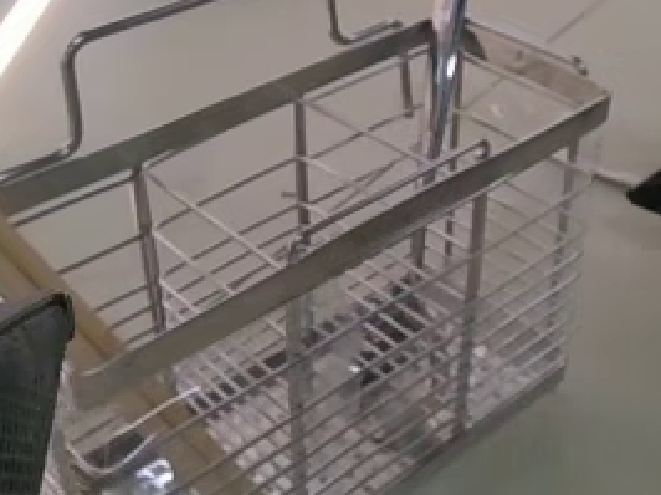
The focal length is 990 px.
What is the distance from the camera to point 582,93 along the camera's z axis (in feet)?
1.062

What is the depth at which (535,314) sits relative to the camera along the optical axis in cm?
38.0

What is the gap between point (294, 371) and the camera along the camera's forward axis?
0.888ft

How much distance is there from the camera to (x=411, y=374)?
36.3 cm

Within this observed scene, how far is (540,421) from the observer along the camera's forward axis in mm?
388

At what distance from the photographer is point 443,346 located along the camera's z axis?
338 mm

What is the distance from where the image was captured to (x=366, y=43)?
1.138 ft

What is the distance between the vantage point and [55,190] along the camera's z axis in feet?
0.974

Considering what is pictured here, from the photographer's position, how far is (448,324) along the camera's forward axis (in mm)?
329
